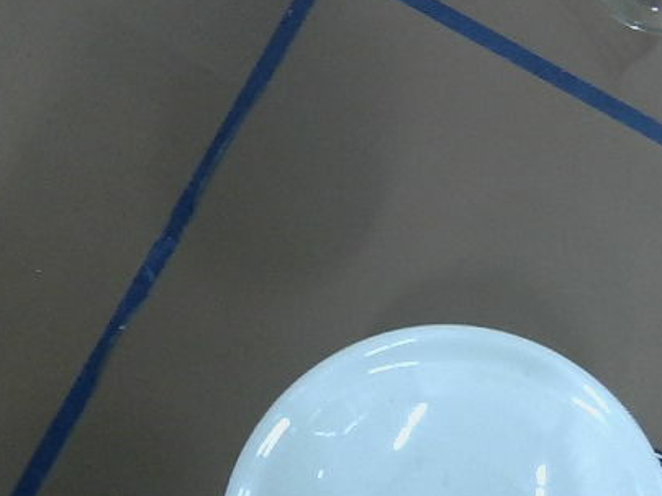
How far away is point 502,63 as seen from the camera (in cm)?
36.8

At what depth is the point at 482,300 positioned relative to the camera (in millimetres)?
364

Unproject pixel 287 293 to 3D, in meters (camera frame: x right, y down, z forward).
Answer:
(-0.020, 0.022, 0.366)

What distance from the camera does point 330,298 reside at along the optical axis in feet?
1.199

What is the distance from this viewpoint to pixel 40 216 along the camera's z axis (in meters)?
0.370

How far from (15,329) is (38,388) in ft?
0.096

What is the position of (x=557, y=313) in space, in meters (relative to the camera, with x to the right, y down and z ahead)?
(0.110, 0.032, 0.363)

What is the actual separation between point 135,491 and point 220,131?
172 millimetres

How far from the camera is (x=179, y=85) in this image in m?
0.372

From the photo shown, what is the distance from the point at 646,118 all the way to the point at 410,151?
0.120m

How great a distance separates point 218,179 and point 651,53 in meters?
0.224

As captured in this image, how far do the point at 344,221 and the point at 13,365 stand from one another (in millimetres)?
166

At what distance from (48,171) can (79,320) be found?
72 mm

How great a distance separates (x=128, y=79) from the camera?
0.373 meters

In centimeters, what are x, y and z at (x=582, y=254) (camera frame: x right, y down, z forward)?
(12.3, 0.3, 36.4)

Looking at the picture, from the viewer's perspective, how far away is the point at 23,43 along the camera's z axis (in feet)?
1.230

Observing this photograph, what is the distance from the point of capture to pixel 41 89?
37.4 cm

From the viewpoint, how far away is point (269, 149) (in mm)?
369
